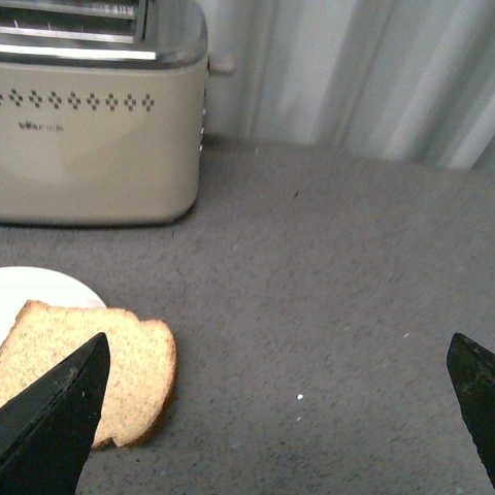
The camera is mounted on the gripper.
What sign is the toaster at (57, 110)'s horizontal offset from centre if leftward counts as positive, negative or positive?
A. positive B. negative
A
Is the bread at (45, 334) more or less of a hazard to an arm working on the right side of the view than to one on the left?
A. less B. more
A
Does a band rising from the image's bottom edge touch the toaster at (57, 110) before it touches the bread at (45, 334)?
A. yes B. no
B
